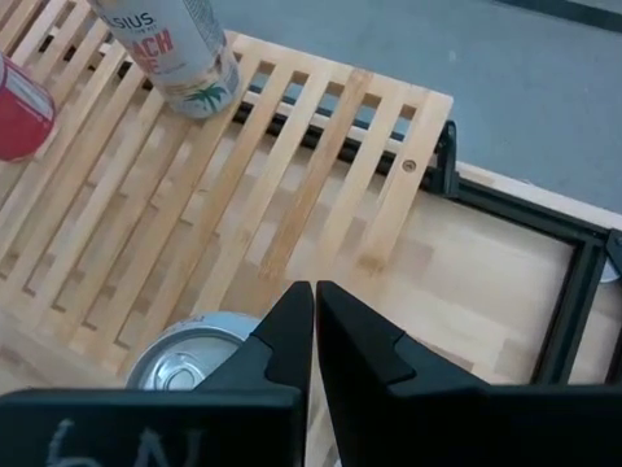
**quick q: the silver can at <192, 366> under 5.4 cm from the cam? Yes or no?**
no

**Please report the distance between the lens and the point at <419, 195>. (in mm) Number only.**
439

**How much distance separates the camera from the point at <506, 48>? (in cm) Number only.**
141.1

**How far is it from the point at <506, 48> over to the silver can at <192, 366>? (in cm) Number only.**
158.2

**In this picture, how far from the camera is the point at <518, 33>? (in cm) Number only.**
142.2

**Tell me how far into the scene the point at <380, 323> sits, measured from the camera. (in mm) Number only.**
80

